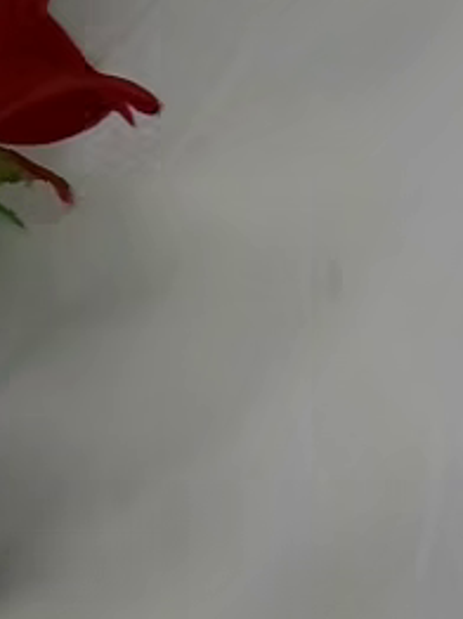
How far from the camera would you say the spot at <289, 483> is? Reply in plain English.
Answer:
Looking through the camera, the spot at <289, 483> is about 16.6 cm away.
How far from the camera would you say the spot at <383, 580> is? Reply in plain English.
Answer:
Looking through the camera, the spot at <383, 580> is about 17.0 cm away.
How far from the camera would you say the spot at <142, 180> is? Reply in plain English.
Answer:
Looking through the camera, the spot at <142, 180> is about 15.6 cm away.
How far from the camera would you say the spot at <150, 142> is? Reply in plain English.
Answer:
Looking through the camera, the spot at <150, 142> is about 15.5 cm away.
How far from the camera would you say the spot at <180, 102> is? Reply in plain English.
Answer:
Looking through the camera, the spot at <180, 102> is about 15.5 cm away.
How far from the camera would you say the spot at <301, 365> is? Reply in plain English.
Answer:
Looking through the camera, the spot at <301, 365> is about 16.3 cm away.
